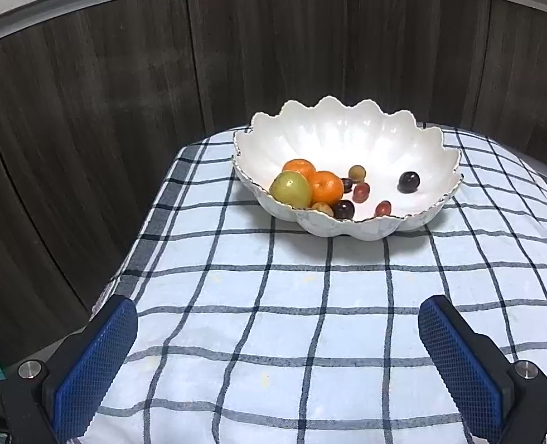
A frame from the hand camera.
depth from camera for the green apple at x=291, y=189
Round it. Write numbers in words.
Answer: Thirty-five centimetres
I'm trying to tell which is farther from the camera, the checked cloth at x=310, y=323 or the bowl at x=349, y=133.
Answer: The bowl
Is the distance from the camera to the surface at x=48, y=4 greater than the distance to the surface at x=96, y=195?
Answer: No
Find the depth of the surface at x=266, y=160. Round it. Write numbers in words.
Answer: Forty-five centimetres
